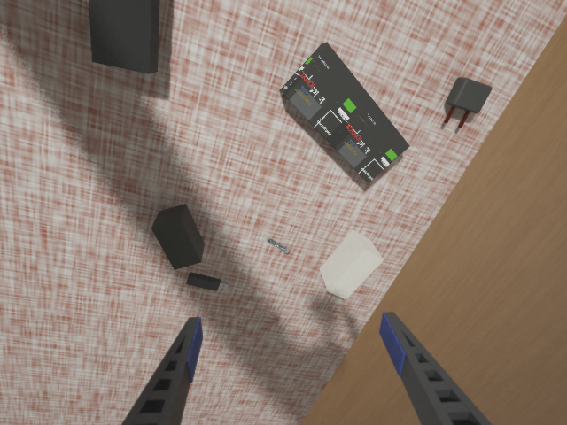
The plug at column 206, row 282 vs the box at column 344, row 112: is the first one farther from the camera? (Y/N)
Y
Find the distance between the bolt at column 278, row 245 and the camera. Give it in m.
0.384 metres
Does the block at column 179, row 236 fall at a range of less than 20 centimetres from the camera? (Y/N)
N
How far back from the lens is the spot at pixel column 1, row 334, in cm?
40.3 centimetres
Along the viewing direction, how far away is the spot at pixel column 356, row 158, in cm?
32.3 centimetres
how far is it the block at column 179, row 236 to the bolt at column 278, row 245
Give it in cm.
12.2 centimetres
